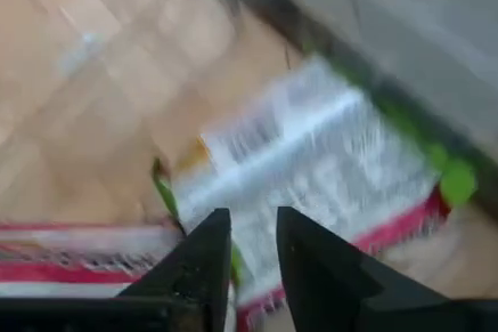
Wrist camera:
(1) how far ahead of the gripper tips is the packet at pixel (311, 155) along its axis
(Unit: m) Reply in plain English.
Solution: Only counting the approach direction, the packet at pixel (311, 155) is forward of the fingertip plane by 0.09 m.
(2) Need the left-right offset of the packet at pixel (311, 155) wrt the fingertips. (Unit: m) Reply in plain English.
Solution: The left-right offset of the packet at pixel (311, 155) with respect to the end effector is 0.04 m to the right.
